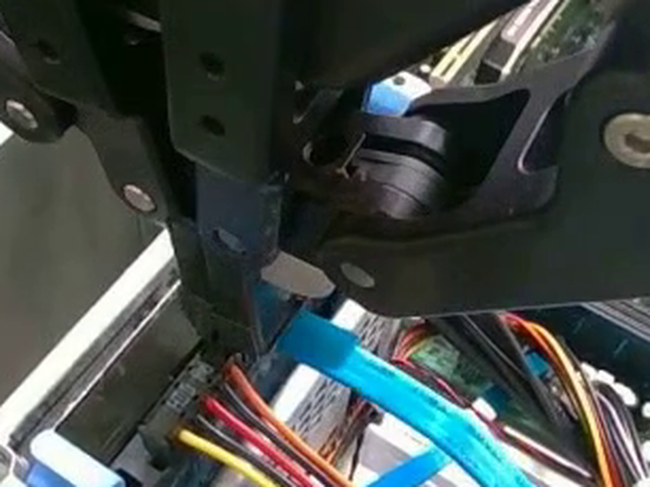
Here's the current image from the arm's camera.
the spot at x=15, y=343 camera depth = 0.26m.
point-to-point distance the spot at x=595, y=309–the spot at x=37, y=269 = 0.19m.
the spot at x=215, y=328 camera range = 0.16m.
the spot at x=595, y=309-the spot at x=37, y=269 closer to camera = The spot at x=37, y=269.
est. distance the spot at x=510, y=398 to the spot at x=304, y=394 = 0.11m.
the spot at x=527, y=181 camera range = 0.09m.
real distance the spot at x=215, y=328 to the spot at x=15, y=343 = 0.13m.
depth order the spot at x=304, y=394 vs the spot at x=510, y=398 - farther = The spot at x=510, y=398.
